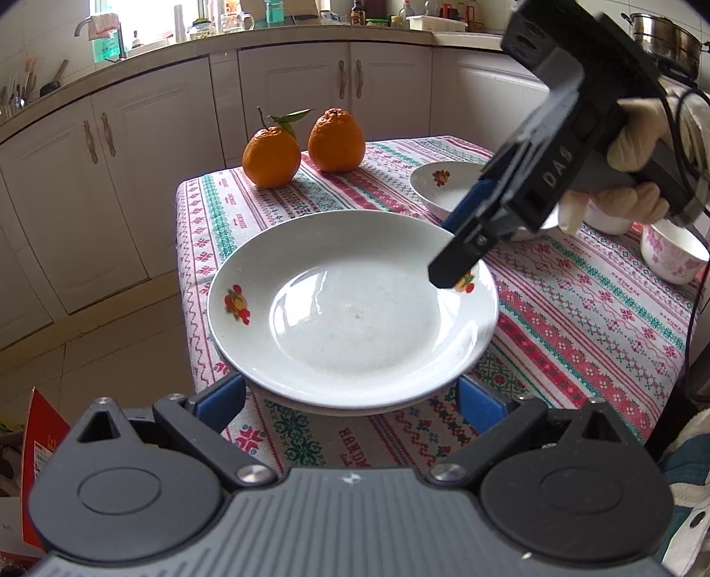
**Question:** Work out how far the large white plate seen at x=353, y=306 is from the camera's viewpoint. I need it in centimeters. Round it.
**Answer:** Around 21cm.

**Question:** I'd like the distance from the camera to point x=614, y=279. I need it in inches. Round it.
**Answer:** That's 10in.

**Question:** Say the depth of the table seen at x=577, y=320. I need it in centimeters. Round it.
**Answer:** Roughly 22cm from the viewpoint.

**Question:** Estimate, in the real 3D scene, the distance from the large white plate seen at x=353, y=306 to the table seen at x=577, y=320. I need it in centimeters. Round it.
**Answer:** ~18cm

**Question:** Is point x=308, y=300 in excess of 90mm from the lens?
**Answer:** yes

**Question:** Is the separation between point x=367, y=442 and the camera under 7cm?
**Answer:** no

